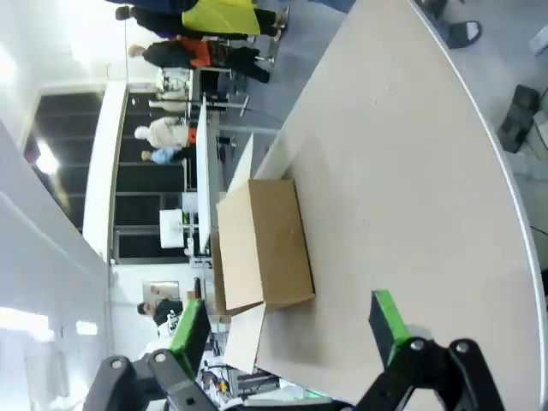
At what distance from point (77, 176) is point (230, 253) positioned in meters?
5.250

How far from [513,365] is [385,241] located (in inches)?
8.75

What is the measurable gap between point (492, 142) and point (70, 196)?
5.690 metres

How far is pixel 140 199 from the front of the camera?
5.254 metres

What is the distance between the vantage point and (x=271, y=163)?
792 mm

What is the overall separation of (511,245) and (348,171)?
0.911 feet

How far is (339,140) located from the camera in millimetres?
483

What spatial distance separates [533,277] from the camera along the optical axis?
0.623 ft

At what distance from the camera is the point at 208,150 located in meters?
2.193

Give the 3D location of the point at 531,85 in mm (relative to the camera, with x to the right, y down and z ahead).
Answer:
(849, -420, 715)

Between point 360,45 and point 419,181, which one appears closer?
point 419,181

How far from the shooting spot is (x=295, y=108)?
0.644 m

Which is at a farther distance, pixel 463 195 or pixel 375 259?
pixel 375 259

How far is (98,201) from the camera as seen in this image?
474.7cm

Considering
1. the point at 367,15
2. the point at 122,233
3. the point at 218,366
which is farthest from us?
the point at 122,233

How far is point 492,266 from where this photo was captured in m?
0.231

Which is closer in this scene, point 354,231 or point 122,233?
point 354,231

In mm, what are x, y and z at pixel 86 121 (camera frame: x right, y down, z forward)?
(-3393, -1636, 4738)

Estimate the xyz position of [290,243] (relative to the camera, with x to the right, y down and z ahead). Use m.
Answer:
(0.029, 0.060, 0.587)

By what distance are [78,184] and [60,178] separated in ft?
1.204

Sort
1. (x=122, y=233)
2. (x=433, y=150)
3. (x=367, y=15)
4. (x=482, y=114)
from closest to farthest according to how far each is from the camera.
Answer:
(x=482, y=114) < (x=433, y=150) < (x=367, y=15) < (x=122, y=233)

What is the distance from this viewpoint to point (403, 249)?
1.143ft

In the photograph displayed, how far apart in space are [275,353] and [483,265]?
65.5 cm
